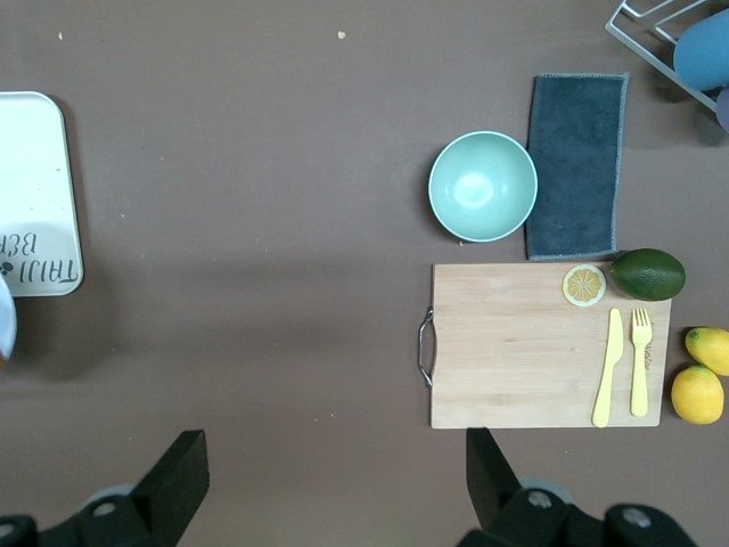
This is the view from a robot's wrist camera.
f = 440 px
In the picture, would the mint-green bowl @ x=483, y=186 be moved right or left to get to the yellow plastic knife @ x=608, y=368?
right
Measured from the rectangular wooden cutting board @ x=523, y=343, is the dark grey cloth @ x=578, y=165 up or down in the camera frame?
up
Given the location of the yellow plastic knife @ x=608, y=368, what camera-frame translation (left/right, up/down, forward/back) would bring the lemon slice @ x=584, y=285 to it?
right: 0.044 m / down: 0.117 m / forward: 0.019 m
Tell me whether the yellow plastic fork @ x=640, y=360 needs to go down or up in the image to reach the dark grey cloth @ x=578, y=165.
up
